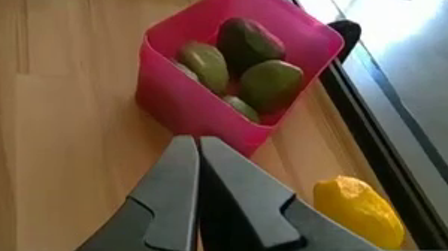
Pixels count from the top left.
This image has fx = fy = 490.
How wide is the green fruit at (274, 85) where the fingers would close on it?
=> 1.9in
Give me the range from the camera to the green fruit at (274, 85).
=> 16.4in
